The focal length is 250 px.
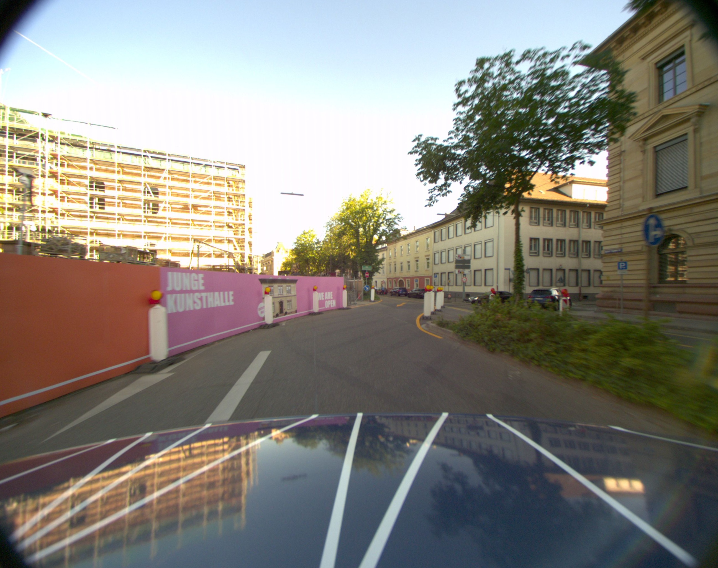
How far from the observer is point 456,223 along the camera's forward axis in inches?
1406

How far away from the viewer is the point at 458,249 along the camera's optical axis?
35.3 meters

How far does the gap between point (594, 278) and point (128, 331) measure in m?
41.2

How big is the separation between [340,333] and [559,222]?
32742 millimetres

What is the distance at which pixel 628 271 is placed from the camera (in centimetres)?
1446

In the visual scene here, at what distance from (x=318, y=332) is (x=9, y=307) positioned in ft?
21.3

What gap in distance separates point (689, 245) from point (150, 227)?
157 ft

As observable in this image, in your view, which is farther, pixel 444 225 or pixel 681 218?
pixel 444 225

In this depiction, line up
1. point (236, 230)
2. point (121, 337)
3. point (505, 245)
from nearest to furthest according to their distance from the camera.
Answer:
point (121, 337), point (505, 245), point (236, 230)

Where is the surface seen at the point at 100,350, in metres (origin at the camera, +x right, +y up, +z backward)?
(-4.26, -1.04, -4.13)

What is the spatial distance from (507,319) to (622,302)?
45.5ft

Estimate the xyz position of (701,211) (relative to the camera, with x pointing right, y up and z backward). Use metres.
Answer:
(15.82, 3.46, -11.68)

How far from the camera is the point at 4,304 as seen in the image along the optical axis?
3060mm

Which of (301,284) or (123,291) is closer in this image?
(123,291)

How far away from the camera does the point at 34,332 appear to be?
332 cm

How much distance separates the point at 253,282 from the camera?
29.9ft

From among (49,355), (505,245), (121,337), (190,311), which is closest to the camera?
(49,355)

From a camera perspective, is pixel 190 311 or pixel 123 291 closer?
pixel 123 291

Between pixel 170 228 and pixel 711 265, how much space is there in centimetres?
4673

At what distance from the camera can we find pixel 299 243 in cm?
4486

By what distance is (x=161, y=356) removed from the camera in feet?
16.0

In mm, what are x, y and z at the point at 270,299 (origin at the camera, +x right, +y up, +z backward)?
(-3605, -492, -10066)

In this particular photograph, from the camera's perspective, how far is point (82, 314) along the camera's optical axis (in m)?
3.87
